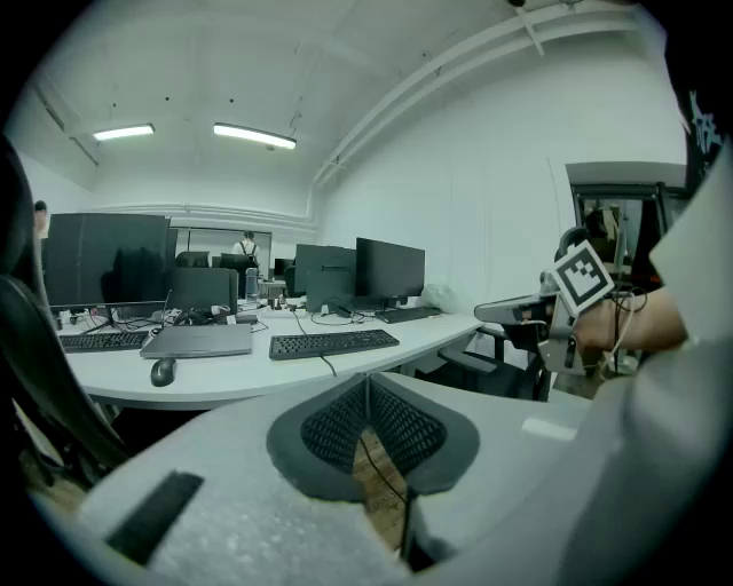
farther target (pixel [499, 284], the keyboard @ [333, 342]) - Pixel [499, 284].
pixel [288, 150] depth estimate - 8.7 ft.
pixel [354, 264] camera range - 4.2 ft.
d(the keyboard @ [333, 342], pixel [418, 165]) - 6.7 ft.
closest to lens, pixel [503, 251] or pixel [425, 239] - Pixel [503, 251].
